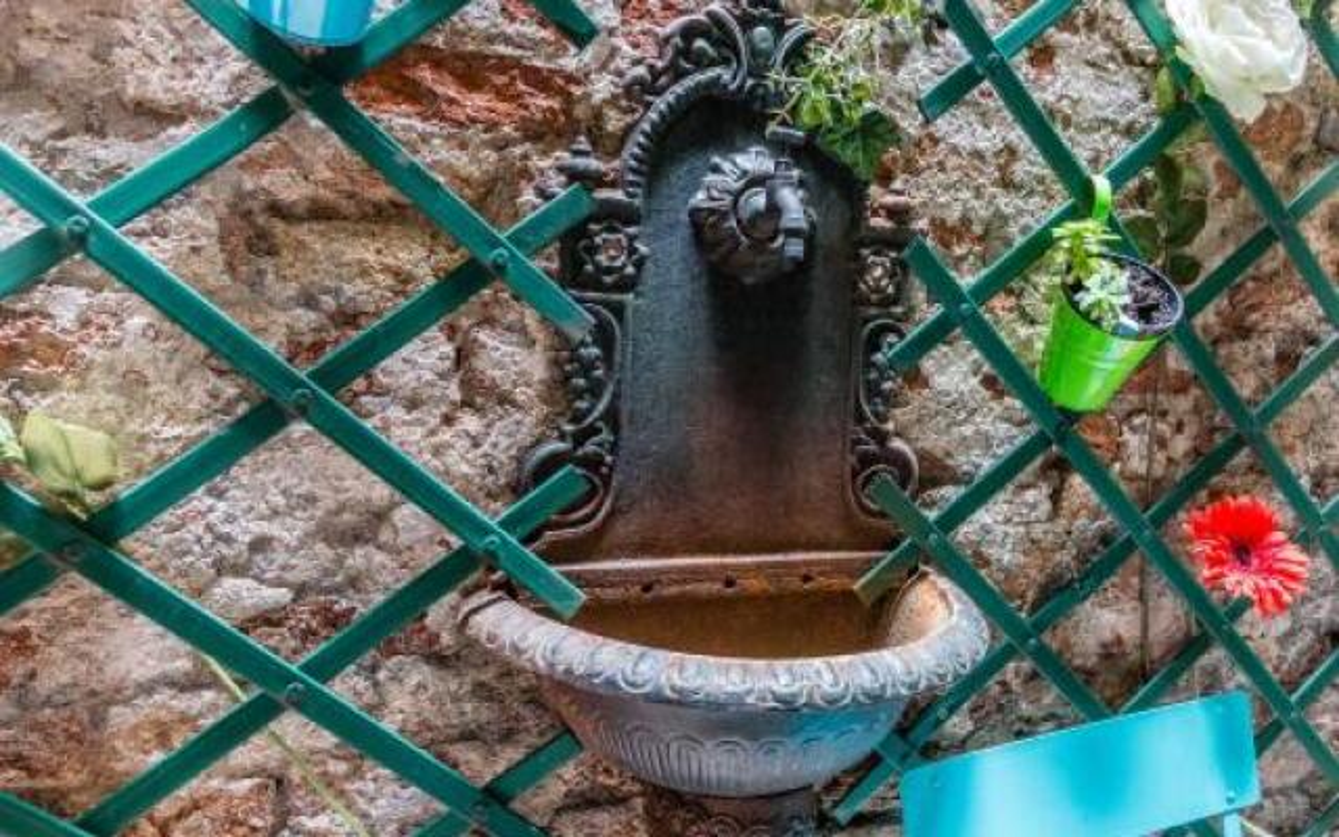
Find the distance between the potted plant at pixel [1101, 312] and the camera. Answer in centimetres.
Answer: About 106.4 centimetres
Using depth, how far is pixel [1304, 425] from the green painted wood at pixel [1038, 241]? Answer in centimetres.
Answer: About 37.0 centimetres
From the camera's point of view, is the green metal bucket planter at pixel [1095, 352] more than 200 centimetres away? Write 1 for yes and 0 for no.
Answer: 0
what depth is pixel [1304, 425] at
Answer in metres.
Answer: About 1.352 metres
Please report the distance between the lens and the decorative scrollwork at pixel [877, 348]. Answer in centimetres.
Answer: About 114.4 centimetres
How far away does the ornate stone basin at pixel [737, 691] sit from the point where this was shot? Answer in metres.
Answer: About 0.893 metres
